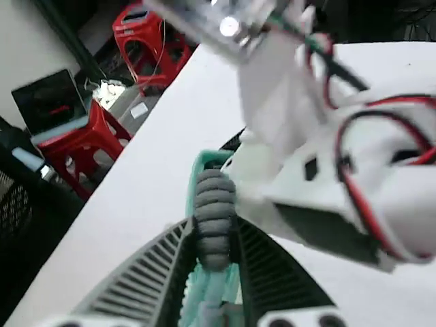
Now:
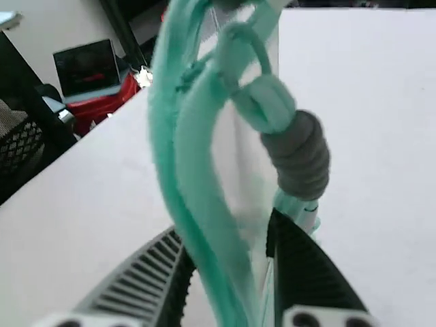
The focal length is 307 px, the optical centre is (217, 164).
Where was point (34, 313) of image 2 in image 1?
out of view
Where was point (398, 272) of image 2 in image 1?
[355, 308]
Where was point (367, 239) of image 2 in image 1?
[332, 284]
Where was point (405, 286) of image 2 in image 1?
[361, 317]
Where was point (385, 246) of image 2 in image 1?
[345, 288]
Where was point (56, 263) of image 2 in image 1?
out of view
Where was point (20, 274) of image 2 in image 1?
out of view
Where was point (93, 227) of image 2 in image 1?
hidden
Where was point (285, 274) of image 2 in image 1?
on the gripper
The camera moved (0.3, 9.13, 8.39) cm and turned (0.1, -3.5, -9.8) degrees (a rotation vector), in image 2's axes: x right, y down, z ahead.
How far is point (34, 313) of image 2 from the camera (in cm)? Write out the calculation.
Same point in image 1: out of view, so can't triangulate
Depth ≈ 27.8 cm
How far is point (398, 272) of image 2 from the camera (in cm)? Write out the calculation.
Same point in image 1: (355, 308)
Lens distortion: small
Without the rotation = (355, 308) rotated by (-0.1, 3.5, 9.8) degrees = (351, 336)
Parallax in y = 336 - 272 = 64 px
Pixels from centre = 336 - 164 = 172 px
Depth = (focal length × move down - pixels from centre × move ahead) / parallax = (307 × 9.13 - 172 × 8.39) / 64 = (2802.91 - 1443.08) / 64 = 1359.83 / 64 = 21.2 cm
